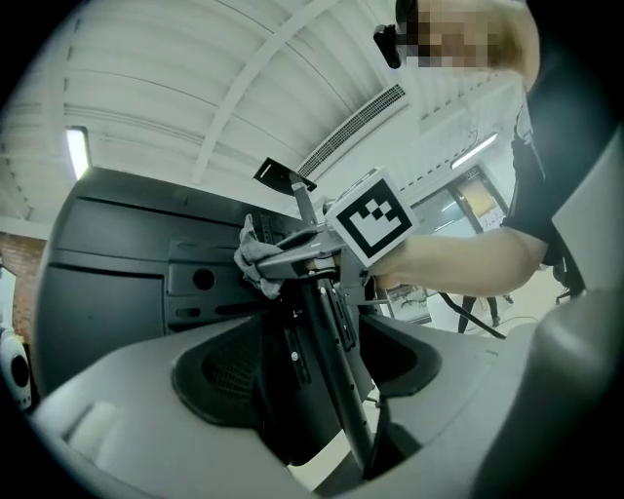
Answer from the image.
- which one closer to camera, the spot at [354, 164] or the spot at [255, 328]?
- Going with the spot at [255, 328].
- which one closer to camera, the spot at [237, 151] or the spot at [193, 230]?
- Going with the spot at [193, 230].
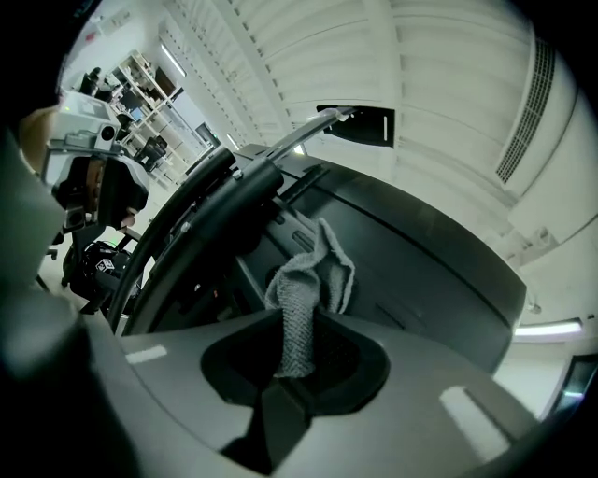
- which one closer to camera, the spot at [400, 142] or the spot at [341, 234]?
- Going with the spot at [341, 234].
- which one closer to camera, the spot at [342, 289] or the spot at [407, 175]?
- Going with the spot at [342, 289].
